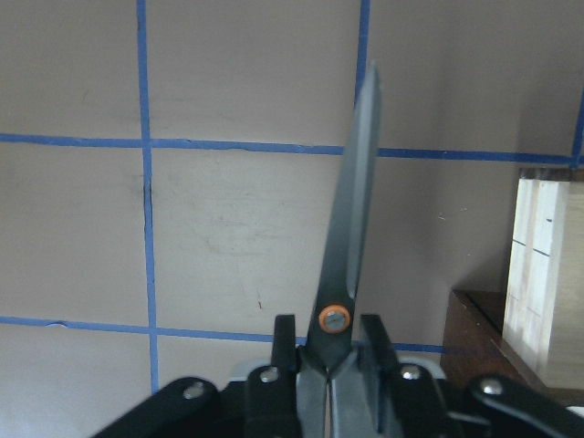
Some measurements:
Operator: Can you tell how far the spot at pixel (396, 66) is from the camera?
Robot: Around 18.4 inches
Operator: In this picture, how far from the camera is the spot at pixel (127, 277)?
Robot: Around 21.0 inches
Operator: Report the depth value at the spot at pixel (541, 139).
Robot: Around 18.7 inches
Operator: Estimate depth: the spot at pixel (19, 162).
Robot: Around 20.0 inches
